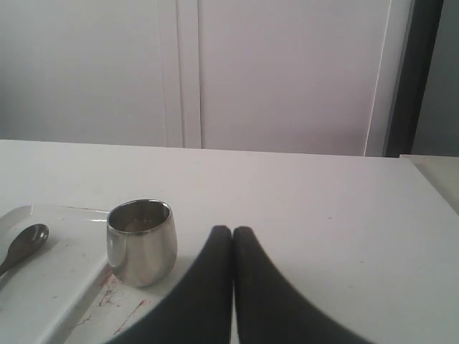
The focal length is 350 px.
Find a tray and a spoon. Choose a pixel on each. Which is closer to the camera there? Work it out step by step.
Tray: pixel (44, 292), depth ≈ 37.4 cm
Spoon: pixel (31, 239), depth ≈ 43.7 cm
Depths: 37.4 < 43.7
Closer: tray
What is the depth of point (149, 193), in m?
0.579
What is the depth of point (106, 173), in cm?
64.0
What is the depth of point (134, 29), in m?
0.937
